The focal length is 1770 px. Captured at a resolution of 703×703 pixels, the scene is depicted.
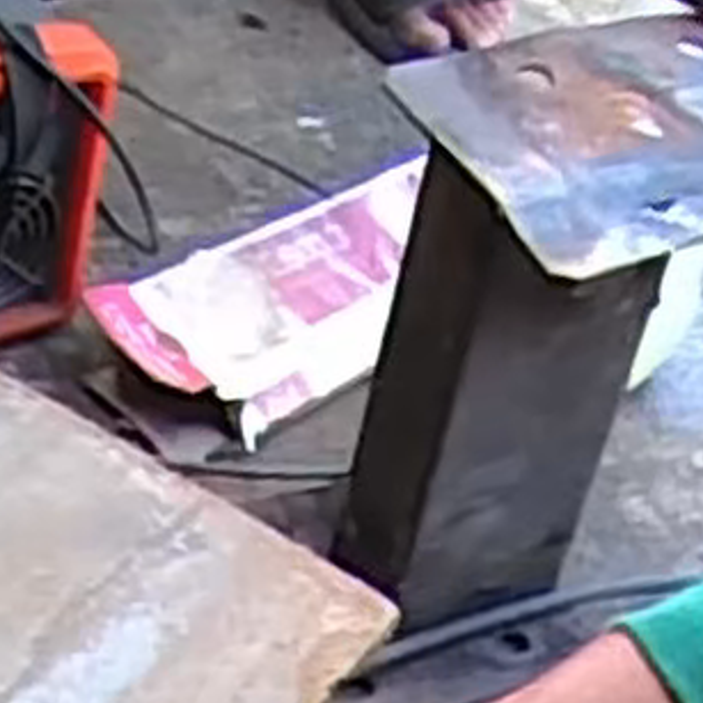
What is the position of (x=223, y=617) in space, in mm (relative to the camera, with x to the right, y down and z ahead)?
(-42, 87, 586)

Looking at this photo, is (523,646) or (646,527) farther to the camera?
(646,527)

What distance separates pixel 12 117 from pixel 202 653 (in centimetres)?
33.5

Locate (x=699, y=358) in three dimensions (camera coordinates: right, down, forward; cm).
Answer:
(20.2, 0.4, 102.9)

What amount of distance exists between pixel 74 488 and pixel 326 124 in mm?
569

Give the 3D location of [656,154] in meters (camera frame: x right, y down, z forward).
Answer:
(0.117, -0.076, 0.677)

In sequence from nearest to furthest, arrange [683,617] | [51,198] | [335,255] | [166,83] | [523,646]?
[683,617]
[523,646]
[51,198]
[335,255]
[166,83]

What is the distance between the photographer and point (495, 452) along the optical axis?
2.362ft

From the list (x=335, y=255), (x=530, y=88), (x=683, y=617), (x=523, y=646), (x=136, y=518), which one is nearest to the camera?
(x=683, y=617)

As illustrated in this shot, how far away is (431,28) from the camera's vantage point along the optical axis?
1232 mm

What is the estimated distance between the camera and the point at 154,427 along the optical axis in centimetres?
85.2

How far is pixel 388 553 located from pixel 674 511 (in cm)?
21.8

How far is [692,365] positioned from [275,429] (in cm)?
26.8

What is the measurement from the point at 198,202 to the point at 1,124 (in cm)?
26.3

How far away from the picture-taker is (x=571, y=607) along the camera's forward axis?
2.667ft

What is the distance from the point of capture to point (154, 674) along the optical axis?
56.0 centimetres

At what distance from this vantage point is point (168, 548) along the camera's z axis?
0.605 m

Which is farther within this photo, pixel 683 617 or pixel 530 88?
pixel 530 88

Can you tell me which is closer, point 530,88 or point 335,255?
point 530,88

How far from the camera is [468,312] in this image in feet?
2.131

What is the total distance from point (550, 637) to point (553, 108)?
24.9 centimetres

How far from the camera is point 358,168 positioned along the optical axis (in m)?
1.115

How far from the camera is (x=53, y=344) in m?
0.904
